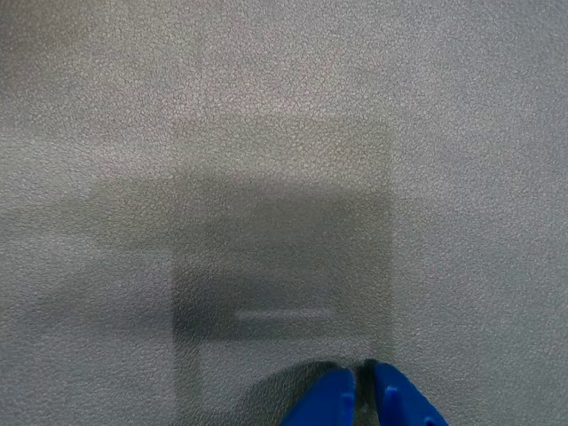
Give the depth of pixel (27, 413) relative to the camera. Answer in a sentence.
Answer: I'd estimate 8.0 centimeters.
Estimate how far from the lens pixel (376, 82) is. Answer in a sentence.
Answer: That's 8.8 centimeters.
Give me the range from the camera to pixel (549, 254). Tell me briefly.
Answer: Looks like 9.3 centimeters.
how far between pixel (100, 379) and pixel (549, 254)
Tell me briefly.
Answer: 13.3 centimeters or so.
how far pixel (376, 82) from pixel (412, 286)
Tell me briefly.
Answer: Around 5.9 centimeters, point to point.
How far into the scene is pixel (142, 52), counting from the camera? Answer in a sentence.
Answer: It's about 8.2 centimeters away.
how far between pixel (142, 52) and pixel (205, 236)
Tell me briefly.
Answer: roughly 5.2 centimeters
